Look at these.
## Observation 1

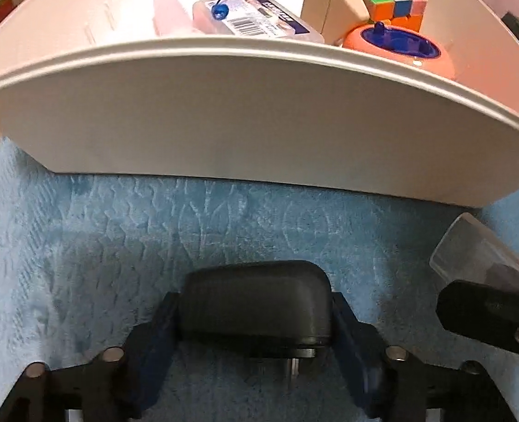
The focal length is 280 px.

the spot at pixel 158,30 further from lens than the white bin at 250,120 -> yes
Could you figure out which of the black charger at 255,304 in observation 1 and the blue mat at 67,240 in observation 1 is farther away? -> the blue mat
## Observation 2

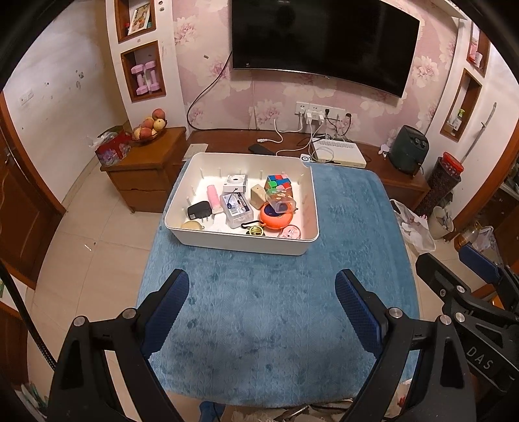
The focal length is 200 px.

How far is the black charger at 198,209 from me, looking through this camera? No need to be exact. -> 47 centimetres
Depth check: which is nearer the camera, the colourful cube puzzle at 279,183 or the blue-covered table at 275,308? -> the blue-covered table
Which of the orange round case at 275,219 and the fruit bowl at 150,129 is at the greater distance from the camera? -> the fruit bowl
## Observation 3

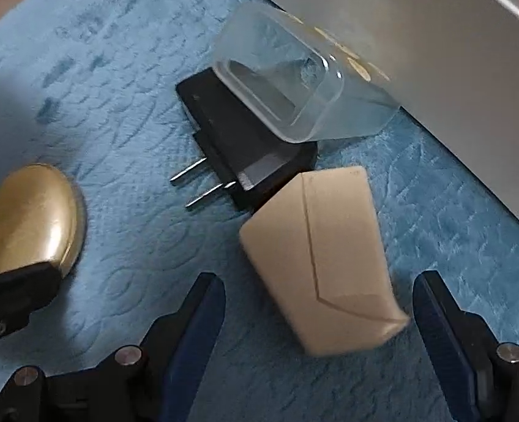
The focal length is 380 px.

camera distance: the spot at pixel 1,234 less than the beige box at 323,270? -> no
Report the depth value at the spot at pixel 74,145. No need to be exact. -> 16 centimetres
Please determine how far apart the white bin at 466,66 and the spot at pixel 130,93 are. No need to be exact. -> 14 centimetres
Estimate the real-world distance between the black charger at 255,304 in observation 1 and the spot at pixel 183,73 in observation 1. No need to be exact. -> 9 centimetres
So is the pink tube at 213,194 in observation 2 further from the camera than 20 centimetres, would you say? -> yes
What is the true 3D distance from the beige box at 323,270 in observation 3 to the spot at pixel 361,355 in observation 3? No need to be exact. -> 4 centimetres
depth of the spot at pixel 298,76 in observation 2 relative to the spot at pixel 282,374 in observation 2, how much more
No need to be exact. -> 66 centimetres
